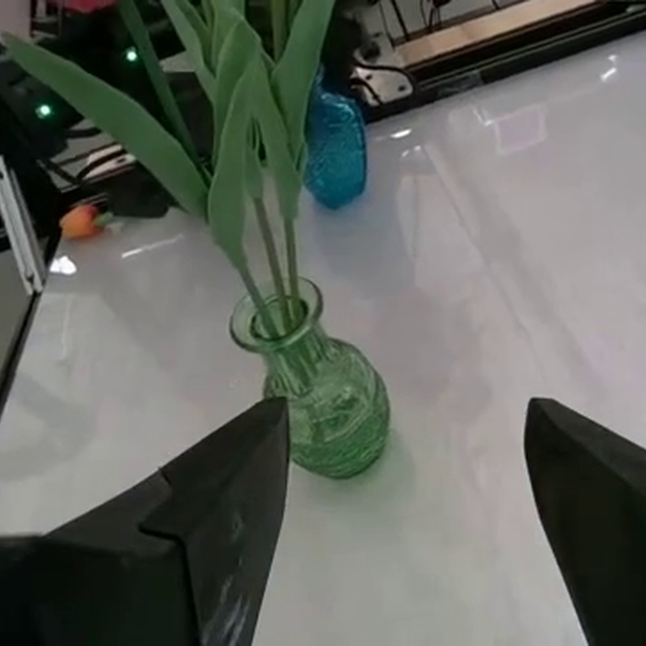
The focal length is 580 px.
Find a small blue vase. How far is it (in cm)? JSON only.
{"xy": [338, 149], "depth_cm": 52.9}
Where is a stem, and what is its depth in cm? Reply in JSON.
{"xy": [279, 284], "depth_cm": 30.0}
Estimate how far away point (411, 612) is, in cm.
31.1
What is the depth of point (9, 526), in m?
0.429
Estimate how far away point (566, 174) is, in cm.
51.7
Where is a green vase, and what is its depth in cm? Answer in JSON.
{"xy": [322, 375], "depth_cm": 32.3}
